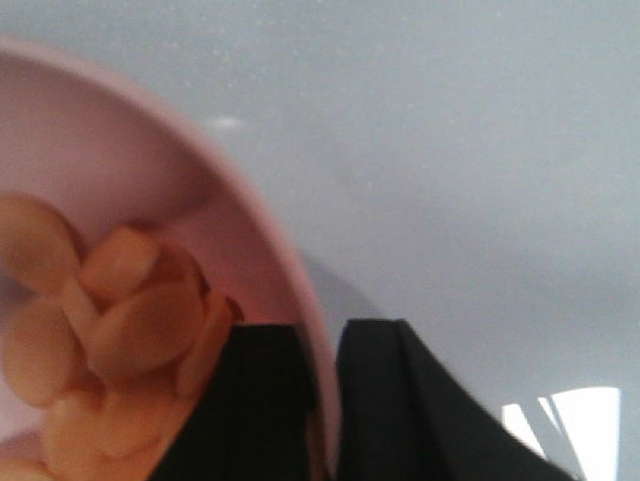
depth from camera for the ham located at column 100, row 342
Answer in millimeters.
132
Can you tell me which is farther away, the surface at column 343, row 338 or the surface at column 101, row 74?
surface at column 101, row 74
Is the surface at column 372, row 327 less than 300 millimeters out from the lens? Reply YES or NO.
YES
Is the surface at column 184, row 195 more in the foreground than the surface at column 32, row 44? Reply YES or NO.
YES
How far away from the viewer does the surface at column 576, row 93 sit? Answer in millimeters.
139
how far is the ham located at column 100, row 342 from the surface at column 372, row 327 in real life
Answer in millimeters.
64
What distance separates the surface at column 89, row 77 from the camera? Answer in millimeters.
145
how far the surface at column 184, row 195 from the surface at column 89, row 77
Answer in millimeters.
42
